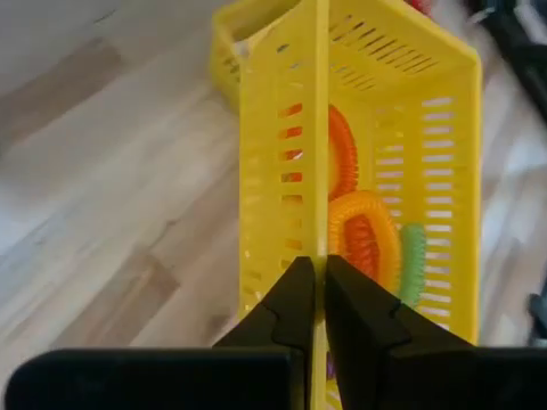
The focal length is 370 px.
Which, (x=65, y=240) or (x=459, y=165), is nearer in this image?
(x=459, y=165)

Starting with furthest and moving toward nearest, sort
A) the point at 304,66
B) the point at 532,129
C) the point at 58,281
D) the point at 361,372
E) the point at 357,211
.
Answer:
the point at 532,129 → the point at 58,281 → the point at 357,211 → the point at 304,66 → the point at 361,372

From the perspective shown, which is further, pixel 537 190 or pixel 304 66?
pixel 537 190

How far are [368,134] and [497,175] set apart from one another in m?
0.361

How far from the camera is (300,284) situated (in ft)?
0.278

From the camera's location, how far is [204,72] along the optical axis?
0.965 ft

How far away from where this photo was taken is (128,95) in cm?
26.2

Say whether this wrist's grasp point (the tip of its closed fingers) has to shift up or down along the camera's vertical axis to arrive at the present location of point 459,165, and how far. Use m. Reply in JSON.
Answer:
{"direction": "up", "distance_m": 0.039}

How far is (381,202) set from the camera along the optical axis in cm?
17.9

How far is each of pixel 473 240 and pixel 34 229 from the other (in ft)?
0.789

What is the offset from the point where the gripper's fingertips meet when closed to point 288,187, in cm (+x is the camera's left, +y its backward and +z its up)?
(0.9, -1.2, 2.6)

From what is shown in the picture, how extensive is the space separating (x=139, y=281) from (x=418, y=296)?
0.559 ft

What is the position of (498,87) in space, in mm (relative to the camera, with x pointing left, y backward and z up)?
(-326, -519, 171)

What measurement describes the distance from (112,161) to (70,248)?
0.203 feet

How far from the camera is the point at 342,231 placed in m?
0.172

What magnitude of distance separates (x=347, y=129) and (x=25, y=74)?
20.1 centimetres

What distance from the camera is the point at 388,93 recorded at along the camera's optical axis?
201 millimetres

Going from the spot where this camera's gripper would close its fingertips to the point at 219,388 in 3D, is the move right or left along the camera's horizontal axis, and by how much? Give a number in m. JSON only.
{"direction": "left", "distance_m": 0.020}

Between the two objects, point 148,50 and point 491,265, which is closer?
point 148,50

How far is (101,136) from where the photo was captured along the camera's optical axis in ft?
0.813

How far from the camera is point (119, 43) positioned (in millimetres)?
265

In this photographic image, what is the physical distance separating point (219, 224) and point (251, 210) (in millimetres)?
137

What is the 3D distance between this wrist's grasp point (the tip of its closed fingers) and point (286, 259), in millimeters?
17

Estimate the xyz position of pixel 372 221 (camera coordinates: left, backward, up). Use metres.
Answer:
(-0.048, -0.178, -0.008)

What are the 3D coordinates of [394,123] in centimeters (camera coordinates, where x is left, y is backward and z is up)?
(-6.7, -20.0, 4.5)

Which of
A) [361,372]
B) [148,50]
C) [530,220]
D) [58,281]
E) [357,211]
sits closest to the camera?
[361,372]

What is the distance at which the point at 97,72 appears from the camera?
0.254m
